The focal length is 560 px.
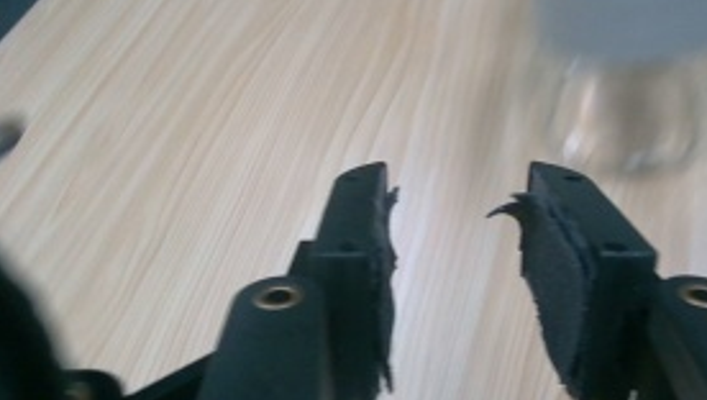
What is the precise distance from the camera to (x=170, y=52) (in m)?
0.413

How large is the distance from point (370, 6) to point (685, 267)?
0.257 m

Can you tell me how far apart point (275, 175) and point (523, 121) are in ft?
0.444

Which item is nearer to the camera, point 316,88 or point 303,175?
point 303,175

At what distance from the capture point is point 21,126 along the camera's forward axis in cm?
41.5

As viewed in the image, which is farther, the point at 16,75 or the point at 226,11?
the point at 16,75

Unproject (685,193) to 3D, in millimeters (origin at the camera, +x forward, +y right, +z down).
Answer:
(226, 144, -3)

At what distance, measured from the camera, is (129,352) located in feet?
0.894

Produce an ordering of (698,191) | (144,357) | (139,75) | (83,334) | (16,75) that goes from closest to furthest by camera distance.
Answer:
1. (698,191)
2. (144,357)
3. (83,334)
4. (139,75)
5. (16,75)

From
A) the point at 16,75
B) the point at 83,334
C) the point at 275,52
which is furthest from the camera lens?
the point at 16,75

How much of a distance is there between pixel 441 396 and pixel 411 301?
44mm

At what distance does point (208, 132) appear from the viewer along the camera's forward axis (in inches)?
13.75

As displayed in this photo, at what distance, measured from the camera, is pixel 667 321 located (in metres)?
0.066

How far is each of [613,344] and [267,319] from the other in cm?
4.8

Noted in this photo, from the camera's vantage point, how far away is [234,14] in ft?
1.371

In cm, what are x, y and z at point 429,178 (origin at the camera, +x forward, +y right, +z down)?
(27.6, 3.8, -1.1)

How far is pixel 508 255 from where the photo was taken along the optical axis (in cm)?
23.7

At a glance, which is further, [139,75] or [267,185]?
[139,75]

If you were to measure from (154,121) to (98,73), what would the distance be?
3.54 inches

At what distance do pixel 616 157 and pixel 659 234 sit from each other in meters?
0.045

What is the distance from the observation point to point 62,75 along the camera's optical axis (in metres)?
0.439

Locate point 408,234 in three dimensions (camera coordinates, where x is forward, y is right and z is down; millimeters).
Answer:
(260, 26, 16)

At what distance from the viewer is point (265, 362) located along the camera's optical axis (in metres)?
0.065
